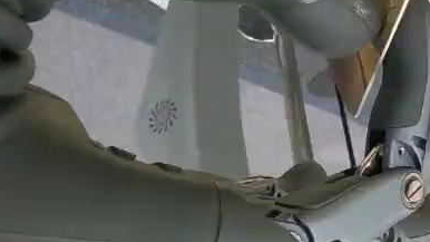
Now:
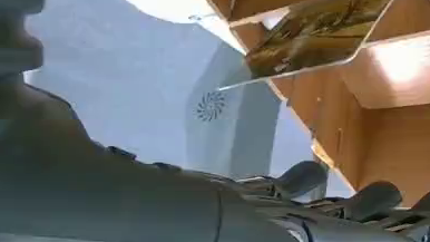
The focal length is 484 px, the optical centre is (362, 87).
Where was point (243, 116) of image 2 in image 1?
[200, 113]
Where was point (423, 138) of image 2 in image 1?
out of view
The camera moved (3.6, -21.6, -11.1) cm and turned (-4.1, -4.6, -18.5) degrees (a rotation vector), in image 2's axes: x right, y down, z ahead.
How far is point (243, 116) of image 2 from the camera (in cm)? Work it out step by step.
Match in image 1: (200, 113)
Lens distortion: small
Corrected for the turn = (200, 113) rotated by (4.1, 4.6, 18.5) degrees = (247, 33)
Parallax in y = 33 - 116 = -83 px
Pixels from centre = 33 - 87 = -54 px
Depth = (focal length * move down - pixels from centre * move ahead) / parallax = (484 * (-21.6) - (-54) * (-11.1)) / (-83) = (-10454.4 - 599.4) / (-83) = -11053.8 / (-83) = 133.2 cm
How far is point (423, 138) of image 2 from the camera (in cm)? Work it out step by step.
Match in image 1: out of view, so can't triangulate
Depth by eye: about 27.7 cm
